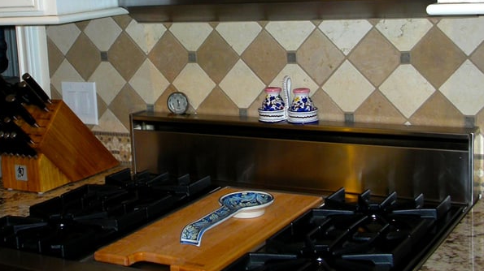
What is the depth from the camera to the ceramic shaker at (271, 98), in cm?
206.7
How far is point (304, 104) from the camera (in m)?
1.966
